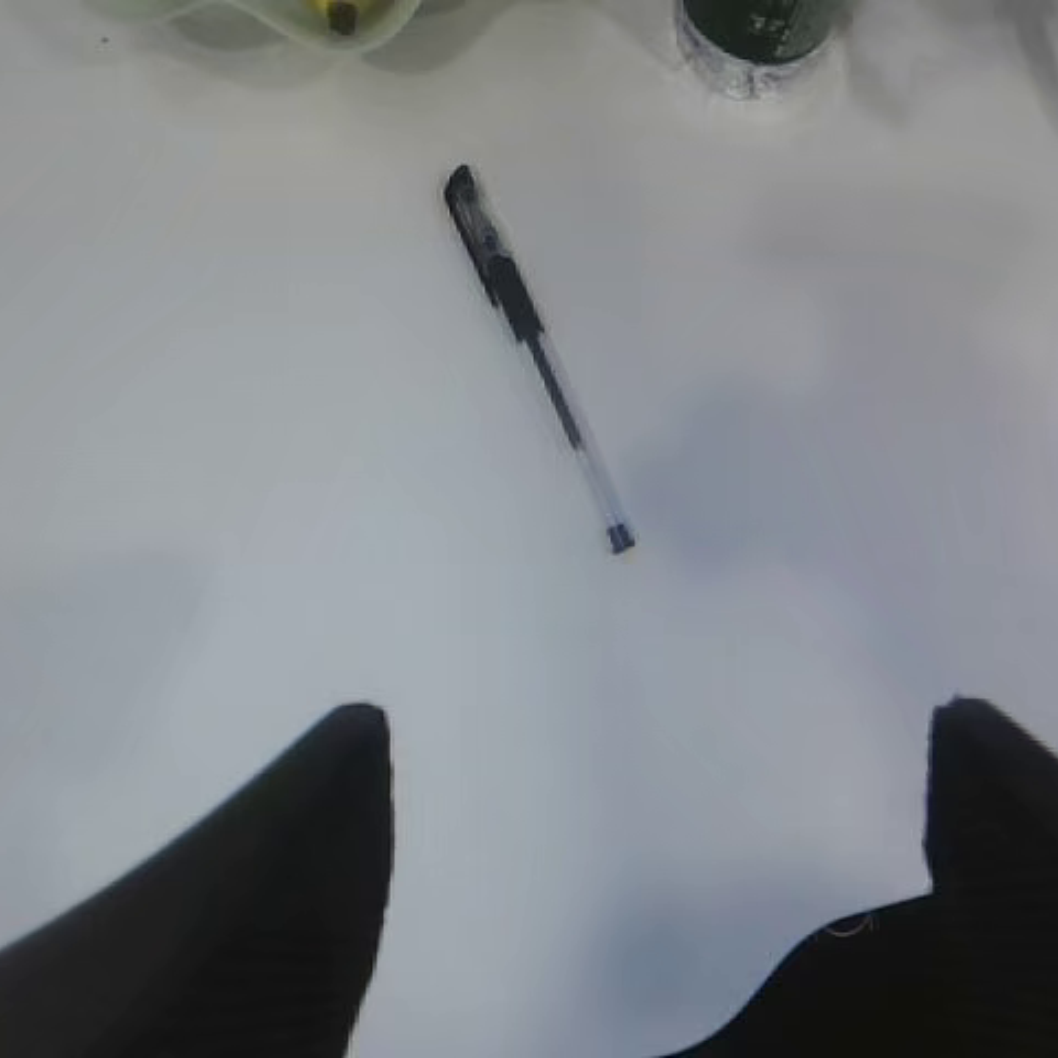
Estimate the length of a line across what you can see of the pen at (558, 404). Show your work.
Physical span ~ 15.1 cm
Edge pixels: (453, 172), (625, 551)
Span in pixels = sqrt((625 - 453)**2 + (551 - 172)**2) = 416 px
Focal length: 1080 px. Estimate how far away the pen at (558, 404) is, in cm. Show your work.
Distance = focal length * physical span / span in pixels = 1080 * 15.1 / 416 = 39.2 cm
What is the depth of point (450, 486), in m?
0.370
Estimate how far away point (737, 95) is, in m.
0.421
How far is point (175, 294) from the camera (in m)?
0.371
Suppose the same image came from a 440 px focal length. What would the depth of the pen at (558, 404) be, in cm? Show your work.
Distance = focal length * physical span / span in pixels = 440 * 15.1 / 416 = 16.0 cm
